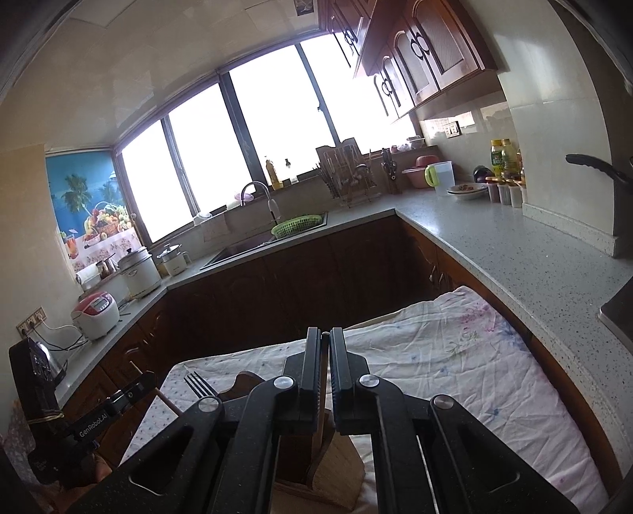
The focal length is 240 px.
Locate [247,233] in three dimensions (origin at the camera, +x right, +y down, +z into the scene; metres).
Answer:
(-0.547, -0.277, 1.735)

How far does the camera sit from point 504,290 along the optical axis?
332 mm

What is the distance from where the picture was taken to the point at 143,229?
6.176 ft

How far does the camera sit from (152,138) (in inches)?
63.10

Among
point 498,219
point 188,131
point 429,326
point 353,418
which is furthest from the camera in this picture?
point 188,131

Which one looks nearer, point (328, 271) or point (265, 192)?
point (328, 271)

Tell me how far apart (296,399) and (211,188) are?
212.3cm

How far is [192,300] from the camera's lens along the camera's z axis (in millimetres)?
1340

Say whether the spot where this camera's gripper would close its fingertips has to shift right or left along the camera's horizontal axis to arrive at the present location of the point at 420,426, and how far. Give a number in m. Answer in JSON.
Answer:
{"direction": "right", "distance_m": 0.031}

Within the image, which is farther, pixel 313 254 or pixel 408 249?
pixel 313 254

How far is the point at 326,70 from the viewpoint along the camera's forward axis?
1.503 m

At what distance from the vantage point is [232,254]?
60.11 inches

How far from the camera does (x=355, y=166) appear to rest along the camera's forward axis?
150.3 centimetres

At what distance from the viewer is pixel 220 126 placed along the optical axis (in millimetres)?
1641

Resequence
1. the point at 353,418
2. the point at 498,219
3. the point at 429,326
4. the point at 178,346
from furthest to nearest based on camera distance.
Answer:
the point at 178,346 → the point at 498,219 → the point at 429,326 → the point at 353,418

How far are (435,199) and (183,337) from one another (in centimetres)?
162.3

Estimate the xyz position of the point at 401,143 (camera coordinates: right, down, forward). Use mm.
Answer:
(644, -1028, 1702)

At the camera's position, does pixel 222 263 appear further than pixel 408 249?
Yes

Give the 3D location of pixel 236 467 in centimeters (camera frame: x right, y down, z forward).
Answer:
(-2.0, 4.7, 4.1)

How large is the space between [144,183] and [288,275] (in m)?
1.802

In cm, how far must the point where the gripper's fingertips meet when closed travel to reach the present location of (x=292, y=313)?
128.0

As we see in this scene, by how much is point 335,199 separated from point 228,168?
3.091 ft

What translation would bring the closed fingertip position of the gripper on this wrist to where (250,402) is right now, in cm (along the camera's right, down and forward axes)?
(-2.4, 0.6, -6.3)

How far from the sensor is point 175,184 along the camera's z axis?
1.794 metres

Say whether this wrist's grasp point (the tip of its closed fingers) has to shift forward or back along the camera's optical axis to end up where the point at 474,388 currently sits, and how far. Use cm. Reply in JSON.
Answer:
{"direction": "forward", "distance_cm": 12.6}

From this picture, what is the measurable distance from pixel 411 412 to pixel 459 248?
55.3 cm

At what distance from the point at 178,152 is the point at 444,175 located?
6.782 ft
